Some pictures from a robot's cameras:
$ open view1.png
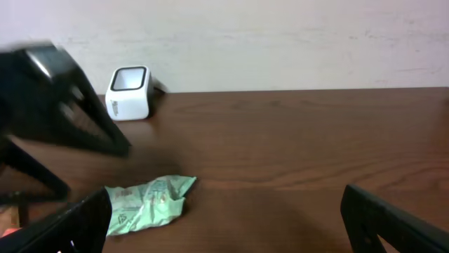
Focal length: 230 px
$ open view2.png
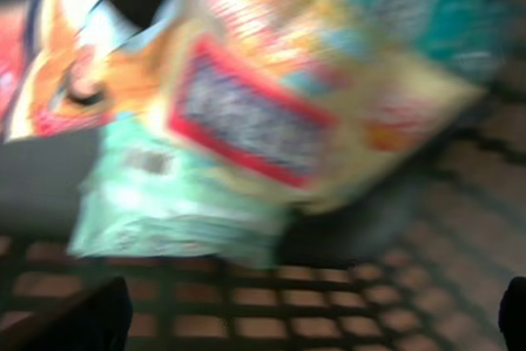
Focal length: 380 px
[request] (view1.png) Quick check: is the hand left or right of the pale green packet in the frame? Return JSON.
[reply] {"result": "right"}
